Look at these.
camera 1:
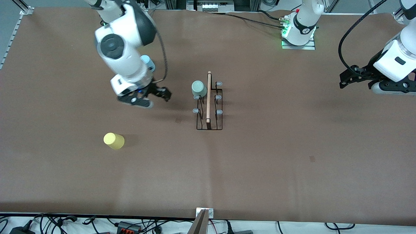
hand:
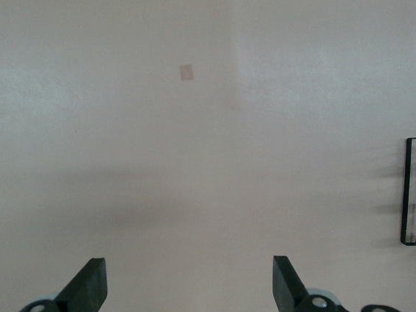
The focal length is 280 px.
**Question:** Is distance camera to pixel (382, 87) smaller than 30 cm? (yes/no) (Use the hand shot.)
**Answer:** no

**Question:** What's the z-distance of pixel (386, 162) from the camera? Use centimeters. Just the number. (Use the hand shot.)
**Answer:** 57.3

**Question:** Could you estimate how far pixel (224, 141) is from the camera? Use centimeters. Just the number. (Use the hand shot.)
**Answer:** 57.1

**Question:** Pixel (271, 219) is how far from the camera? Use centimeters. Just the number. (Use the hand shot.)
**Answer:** 59.0

